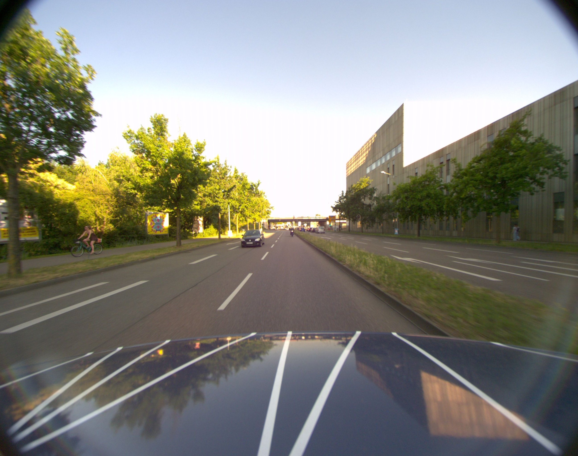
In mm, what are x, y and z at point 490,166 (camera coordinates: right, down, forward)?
(16128, -5097, 16306)

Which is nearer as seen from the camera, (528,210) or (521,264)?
(521,264)

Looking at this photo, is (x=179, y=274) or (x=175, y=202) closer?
(x=179, y=274)

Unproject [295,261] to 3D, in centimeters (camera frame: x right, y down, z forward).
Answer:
(26, 148, 955)

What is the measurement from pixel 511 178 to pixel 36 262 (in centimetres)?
2971

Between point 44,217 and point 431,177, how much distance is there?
1405 inches

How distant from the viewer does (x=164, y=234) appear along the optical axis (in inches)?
1035

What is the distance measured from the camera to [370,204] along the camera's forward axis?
1922 inches

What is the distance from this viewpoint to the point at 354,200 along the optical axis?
151 ft

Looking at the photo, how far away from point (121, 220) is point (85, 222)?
2859mm

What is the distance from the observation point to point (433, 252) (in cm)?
1225

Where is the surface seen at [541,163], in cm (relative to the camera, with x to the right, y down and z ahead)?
(1683, -447, 1361)

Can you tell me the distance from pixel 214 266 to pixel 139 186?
10743 mm

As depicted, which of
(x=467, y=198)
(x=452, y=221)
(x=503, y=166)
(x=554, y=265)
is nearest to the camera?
(x=554, y=265)

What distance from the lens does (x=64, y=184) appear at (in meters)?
16.1

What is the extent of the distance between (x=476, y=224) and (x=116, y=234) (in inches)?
1607

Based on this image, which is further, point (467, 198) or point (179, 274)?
point (467, 198)

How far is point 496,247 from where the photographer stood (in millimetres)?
15416

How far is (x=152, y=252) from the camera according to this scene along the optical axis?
1443 centimetres

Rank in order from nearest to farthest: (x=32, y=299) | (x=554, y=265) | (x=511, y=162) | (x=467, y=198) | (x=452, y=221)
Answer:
(x=32, y=299) < (x=554, y=265) < (x=511, y=162) < (x=467, y=198) < (x=452, y=221)

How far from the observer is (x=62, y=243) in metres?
14.6

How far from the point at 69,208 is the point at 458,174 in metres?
31.6

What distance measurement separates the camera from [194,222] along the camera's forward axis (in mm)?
32178
